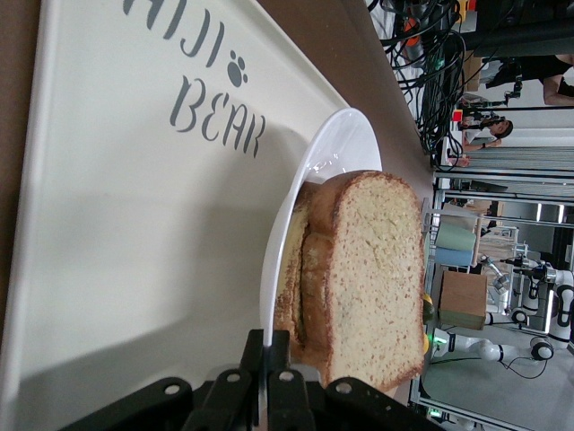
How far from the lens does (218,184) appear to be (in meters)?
0.200

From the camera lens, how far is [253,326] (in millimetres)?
249

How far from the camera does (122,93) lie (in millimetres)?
140

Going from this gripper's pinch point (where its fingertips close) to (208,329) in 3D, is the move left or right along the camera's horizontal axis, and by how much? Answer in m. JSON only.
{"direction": "left", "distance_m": 0.038}

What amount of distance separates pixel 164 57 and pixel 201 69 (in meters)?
0.025

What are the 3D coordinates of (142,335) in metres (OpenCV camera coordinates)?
(-0.069, 0.054, 0.162)

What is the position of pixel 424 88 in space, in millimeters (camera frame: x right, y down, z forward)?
(341, -331, 874)

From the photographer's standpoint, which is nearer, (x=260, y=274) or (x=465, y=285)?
(x=260, y=274)

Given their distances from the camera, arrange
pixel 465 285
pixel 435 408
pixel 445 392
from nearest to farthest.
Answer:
pixel 435 408 → pixel 445 392 → pixel 465 285

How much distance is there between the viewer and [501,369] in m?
2.368

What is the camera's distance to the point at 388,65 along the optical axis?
1.764ft

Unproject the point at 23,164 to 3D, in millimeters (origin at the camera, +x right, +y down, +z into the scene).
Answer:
(-87, -18, 113)

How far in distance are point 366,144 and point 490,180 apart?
48.05 inches

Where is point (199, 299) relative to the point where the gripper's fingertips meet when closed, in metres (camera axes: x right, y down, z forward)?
(-0.040, -0.017, 0.031)

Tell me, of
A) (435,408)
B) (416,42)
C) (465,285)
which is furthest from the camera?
(465,285)

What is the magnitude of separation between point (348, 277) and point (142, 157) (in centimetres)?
11.3

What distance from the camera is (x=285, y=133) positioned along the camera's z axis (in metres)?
0.263

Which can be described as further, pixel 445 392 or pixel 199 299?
pixel 445 392

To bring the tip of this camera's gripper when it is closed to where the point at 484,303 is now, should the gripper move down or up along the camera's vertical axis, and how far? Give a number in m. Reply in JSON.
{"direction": "down", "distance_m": 0.587}

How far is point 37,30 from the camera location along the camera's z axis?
11.3 centimetres

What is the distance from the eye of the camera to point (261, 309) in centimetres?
15.5

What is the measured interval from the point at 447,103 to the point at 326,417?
43.02 inches

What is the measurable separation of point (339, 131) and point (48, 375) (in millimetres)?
191

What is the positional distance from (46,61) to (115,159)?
40mm

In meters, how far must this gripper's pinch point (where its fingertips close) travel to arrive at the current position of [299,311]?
0.024

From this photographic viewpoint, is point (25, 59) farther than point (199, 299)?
No

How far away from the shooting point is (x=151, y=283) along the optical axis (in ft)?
0.537
